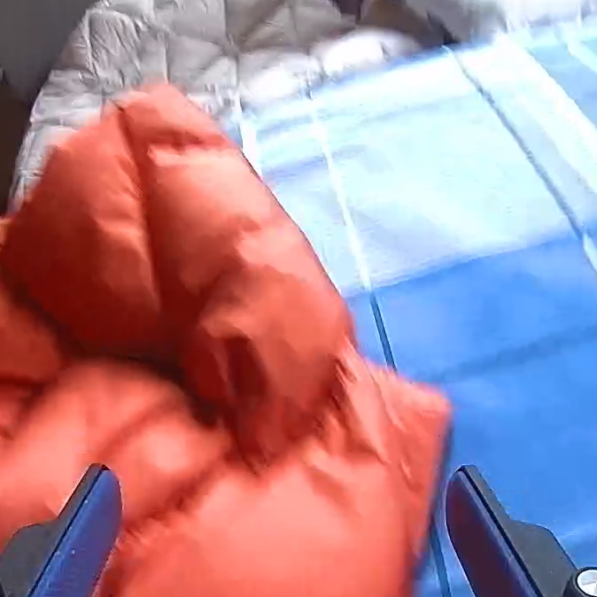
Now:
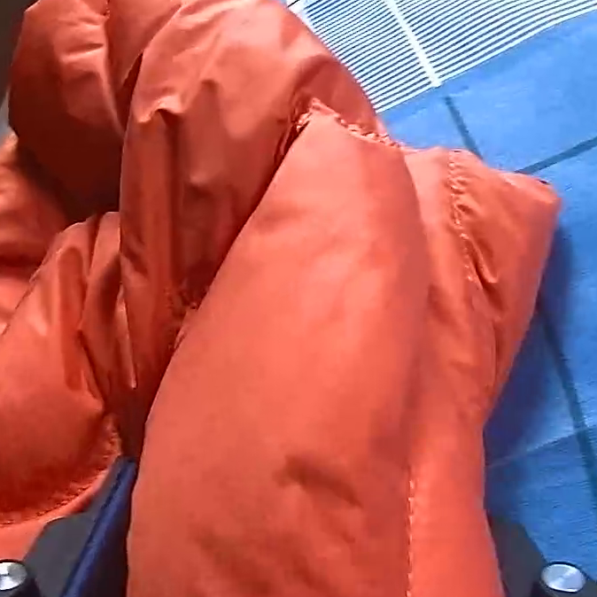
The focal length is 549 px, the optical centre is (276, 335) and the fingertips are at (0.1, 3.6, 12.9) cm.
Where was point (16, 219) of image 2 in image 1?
[9, 347]
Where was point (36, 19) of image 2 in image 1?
[69, 168]
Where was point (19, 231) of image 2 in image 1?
[14, 360]
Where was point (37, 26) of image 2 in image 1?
[70, 176]
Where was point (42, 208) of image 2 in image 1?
[35, 342]
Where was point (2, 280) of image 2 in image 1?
out of view
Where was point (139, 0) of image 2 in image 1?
[187, 198]
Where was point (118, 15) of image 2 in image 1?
[162, 202]
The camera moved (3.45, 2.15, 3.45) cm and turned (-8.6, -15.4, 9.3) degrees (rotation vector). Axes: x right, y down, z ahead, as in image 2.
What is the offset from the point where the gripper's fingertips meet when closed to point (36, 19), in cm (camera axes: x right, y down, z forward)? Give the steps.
Match in image 1: (69, 168)
Lens distortion: too large to triangulate
Estimated depth ≈ 12.5 cm
Right of the camera ≈ -6.7 cm
Down from the camera ≈ -8.9 cm
Offset = (right, down, depth) − fingertips = (-6.7, -8.9, 12.5) − (0.1, 3.6, 12.9) = (-6.8, -12.5, -0.4) cm
If I closed now, would that point be between the fingertips? no
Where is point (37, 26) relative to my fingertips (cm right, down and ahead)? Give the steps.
Match in image 1: (70, 176)
Lens distortion: too large to triangulate
Estimated depth ≈ 12.5 cm
Right of the camera ≈ -6.7 cm
Down from the camera ≈ -8.6 cm
Offset = (right, down, depth) − fingertips = (-6.7, -8.6, 12.5) − (0.1, 3.6, 12.9) = (-6.8, -12.2, -0.4) cm
If I closed now, would that point be between the fingertips? no
